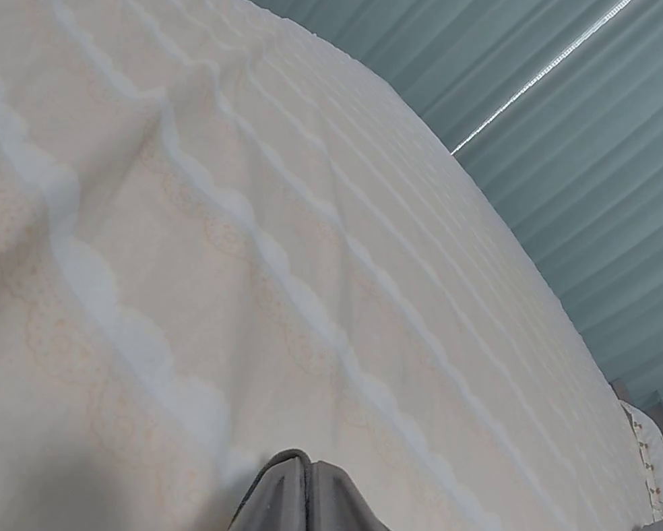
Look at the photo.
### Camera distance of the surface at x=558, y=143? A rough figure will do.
Around 1.2 metres.

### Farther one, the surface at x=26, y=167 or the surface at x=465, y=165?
The surface at x=465, y=165.

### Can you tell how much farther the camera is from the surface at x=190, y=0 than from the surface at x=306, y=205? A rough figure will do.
Around 0.1 metres.

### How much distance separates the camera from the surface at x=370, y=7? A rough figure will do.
Around 1.4 metres.

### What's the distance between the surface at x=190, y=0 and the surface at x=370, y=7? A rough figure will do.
Around 1.4 metres.

